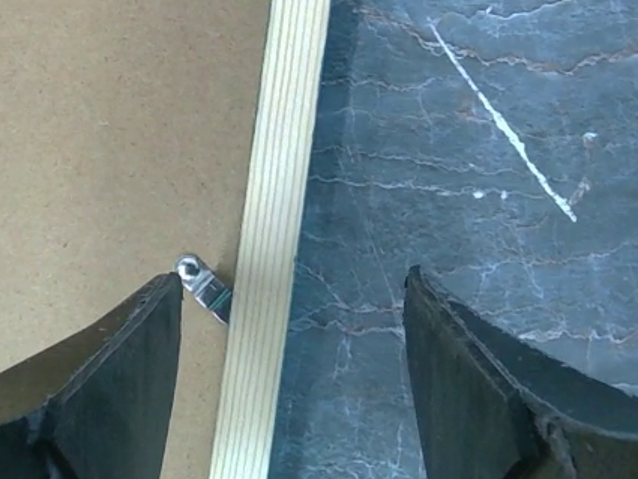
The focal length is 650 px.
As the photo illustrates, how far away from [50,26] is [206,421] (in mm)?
119

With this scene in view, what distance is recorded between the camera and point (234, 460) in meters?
0.173

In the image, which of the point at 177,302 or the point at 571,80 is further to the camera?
the point at 571,80

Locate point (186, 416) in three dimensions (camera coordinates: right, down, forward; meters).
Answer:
(-0.037, 0.050, 0.183)

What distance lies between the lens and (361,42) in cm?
17.9

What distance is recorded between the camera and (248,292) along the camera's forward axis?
0.168 meters

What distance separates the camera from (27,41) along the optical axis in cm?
17.8

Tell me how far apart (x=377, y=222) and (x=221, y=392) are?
6.3cm

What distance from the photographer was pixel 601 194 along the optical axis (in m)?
0.183

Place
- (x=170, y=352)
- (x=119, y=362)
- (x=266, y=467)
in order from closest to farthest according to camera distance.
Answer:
(x=119, y=362), (x=170, y=352), (x=266, y=467)

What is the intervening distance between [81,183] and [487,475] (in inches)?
5.43

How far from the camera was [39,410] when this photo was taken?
0.073 m

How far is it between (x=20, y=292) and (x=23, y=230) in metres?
0.018

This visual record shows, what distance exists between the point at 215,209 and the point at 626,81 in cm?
12.0

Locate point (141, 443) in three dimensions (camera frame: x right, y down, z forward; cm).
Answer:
(-3.0, 3.4, 10.9)

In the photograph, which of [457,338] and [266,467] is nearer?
[457,338]

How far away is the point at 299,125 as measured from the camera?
165 millimetres

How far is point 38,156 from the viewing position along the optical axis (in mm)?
180

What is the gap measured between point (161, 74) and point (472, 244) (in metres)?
0.099

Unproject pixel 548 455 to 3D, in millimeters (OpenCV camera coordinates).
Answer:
(22, 21, 64)

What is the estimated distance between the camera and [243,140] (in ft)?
0.591

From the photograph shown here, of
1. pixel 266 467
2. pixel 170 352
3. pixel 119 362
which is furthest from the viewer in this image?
pixel 266 467

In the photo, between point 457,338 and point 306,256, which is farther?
point 306,256
